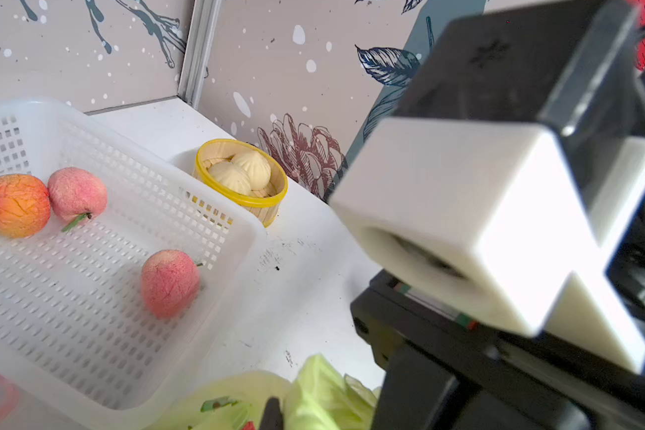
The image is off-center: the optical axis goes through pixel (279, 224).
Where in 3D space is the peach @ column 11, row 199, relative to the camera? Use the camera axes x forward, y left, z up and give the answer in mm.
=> (353, 283, 21)
